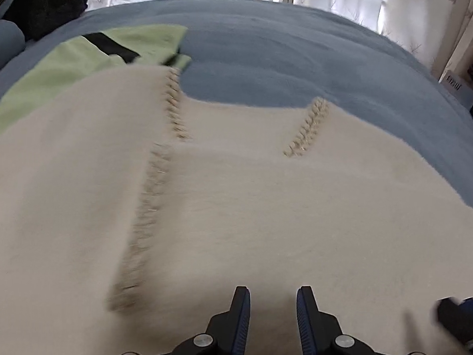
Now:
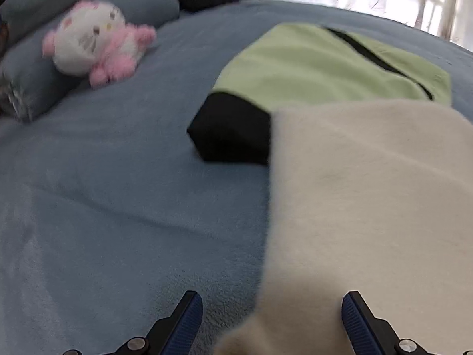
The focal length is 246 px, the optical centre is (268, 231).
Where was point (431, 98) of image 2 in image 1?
[131, 61]
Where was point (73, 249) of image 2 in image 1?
out of view
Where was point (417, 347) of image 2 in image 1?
on the gripper
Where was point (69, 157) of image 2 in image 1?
out of view
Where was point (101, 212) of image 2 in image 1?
out of view
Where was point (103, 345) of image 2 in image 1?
out of view
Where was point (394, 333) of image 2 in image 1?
on the gripper
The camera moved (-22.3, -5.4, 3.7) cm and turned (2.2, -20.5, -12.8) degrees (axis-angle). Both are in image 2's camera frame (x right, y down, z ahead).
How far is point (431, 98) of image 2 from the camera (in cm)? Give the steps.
Match in image 1: (131, 61)
Lens distortion: too large to triangulate
Depth by eye ≈ 21.0 cm
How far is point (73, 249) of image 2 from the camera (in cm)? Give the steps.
Match in image 1: out of view, so can't triangulate
Depth by eye ≈ 15.7 cm
